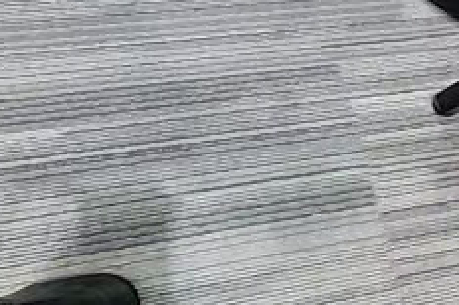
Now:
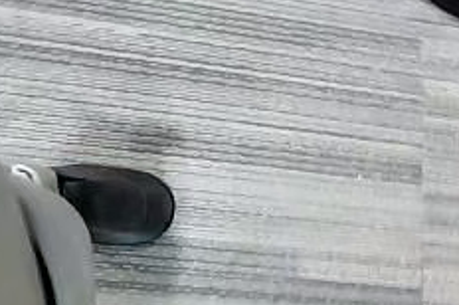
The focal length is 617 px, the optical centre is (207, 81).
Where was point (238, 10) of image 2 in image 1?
[157, 83]
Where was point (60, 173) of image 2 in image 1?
[11, 303]
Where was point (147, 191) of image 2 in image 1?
[107, 293]
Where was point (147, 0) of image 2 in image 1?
[63, 97]
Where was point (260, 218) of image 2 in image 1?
[229, 286]
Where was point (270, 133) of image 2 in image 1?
[216, 197]
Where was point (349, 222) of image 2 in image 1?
[317, 263]
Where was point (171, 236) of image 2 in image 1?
out of view
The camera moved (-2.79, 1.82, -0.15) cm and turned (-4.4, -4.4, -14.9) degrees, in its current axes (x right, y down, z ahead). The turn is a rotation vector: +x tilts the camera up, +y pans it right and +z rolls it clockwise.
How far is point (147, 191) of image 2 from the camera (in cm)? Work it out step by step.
In image 1: (107, 293)
Lens distortion: small
With the camera's turn undone = (107, 293) rotated by (4.4, 4.4, 14.9) degrees = (113, 214)
Parallax in x = 113 − 147 = -34 px
Pixels from centre = 113 − 207 = -94 px
Depth = (focal length × move right − pixels from centre × move ahead) ÷ parallax = (617 × (-2.79) − (-94) × (-0.15)) ÷ (-34) = (-1721.43 − 14.1) ÷ (-34) = -1735.53 ÷ (-34) = 51.0 cm
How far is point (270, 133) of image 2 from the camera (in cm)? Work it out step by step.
In image 1: (216, 197)
Lens distortion: small
With the camera's turn undone = (216, 197) rotated by (4.4, 4.4, 14.9) degrees = (239, 154)
Parallax in x = 239 − 270 = -31 px
Pixels from centre = 239 − 207 = 32 px
Depth = (focal length × move right − pixels from centre × move ahead) ÷ parallax = (617 × (-2.79) − 32 × (-0.15)) ÷ (-31) = (-1721.43 − (-4.8)) ÷ (-31) = -1716.63 ÷ (-31) = 55.4 cm
